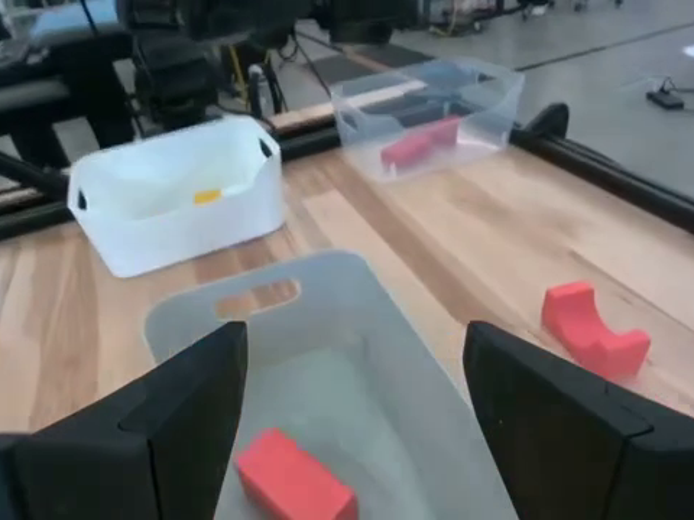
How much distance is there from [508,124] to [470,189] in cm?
10.6

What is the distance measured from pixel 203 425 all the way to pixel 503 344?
57 millimetres

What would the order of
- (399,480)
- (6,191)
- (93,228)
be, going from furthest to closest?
(6,191) → (93,228) → (399,480)

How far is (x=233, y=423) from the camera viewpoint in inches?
3.64

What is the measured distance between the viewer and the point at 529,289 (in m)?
0.37

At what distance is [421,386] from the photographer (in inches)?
9.61

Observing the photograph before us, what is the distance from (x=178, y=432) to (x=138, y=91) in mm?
555

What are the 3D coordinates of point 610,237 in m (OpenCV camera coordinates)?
(0.225, -0.019, 0.415)

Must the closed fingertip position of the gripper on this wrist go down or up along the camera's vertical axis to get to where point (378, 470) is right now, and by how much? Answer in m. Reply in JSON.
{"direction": "down", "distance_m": 0.098}

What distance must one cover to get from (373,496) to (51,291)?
35.5 centimetres

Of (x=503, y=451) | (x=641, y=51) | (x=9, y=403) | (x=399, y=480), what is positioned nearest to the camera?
(x=503, y=451)

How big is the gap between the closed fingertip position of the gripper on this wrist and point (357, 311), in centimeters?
20.0

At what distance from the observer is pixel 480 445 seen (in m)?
0.19

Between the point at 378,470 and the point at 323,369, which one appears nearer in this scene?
the point at 378,470

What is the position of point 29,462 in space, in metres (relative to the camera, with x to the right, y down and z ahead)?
(-0.026, 0.017, 0.036)

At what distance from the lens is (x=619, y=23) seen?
158.23 inches

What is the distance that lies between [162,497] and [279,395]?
25.3 centimetres

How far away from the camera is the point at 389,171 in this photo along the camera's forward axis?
525 millimetres

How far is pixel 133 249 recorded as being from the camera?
40.9 cm

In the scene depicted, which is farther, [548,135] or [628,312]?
[548,135]

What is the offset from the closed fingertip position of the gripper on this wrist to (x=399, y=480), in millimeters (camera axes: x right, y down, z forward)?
(26, 101, 147)

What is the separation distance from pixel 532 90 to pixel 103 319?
321.3cm

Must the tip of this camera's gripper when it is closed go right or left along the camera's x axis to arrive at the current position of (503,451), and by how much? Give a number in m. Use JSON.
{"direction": "right", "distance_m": 0.027}

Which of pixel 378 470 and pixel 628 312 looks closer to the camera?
pixel 378 470

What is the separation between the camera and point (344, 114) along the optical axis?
1.799 feet

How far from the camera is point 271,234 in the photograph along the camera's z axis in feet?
1.53

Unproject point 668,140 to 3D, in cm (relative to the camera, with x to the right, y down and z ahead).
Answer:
(153.0, -57.0, 233.3)
